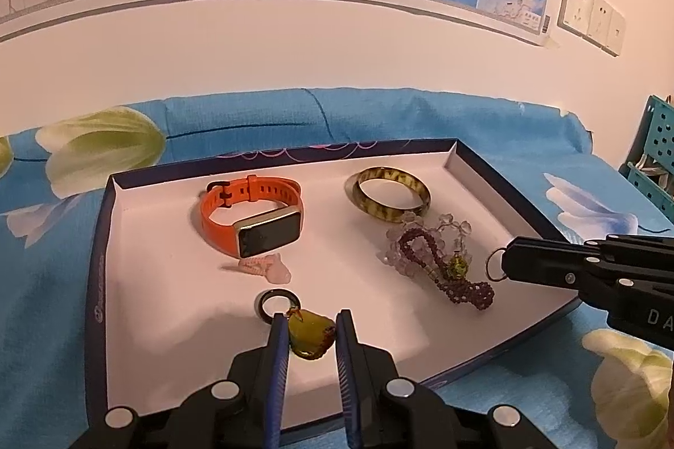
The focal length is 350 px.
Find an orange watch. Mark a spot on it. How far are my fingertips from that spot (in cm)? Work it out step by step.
Where the fingertips would meet: at (308, 324), depth ≈ 13.1 cm
Orange watch: at (257, 234), depth ≈ 19.8 cm
Ahead = object depth - fingertip depth = 19.8 - 13.1 = 6.7 cm
Right of the fingertips ≈ -2.9 cm
Down from the fingertips ≈ -3.4 cm
Distance = sqrt(ahead^2 + right^2 + down^2) = sqrt(6.7^2 + (-2.9)^2 + (-3.4)^2) = 8.1 cm
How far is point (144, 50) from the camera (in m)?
0.246
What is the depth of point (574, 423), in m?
0.133
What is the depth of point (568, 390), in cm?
14.9
